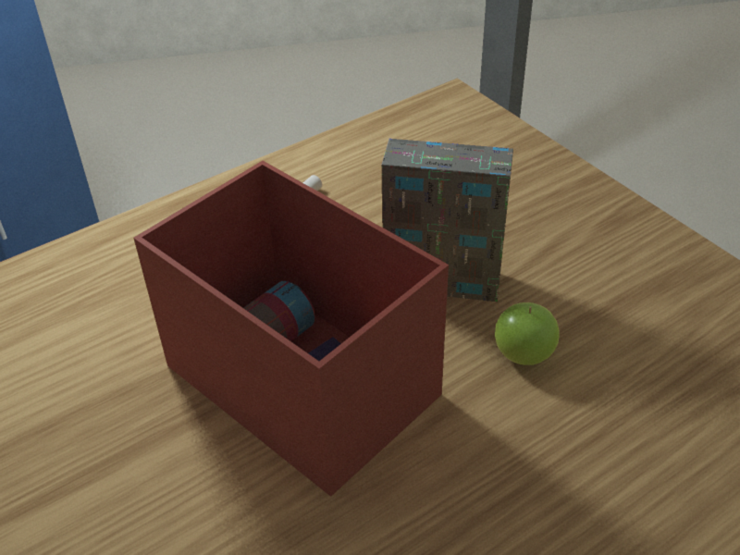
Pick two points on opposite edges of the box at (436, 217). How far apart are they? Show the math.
Actual size: about 16.1 cm
Edge pixels: (382, 212), (505, 225)
Size in pixels = sqrt((505 - 382)^2 + (225 - 212)^2) = 124 px
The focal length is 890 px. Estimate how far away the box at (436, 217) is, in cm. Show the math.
Depth = focal length * actual size / size in pixels = 890 * 16.1 / 124 = 115.6 cm
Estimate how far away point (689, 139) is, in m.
3.006
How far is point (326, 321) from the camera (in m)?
1.215
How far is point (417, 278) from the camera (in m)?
1.013
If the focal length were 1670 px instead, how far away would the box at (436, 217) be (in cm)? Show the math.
Depth = focal length * actual size / size in pixels = 1670 * 16.1 / 124 = 216.8 cm
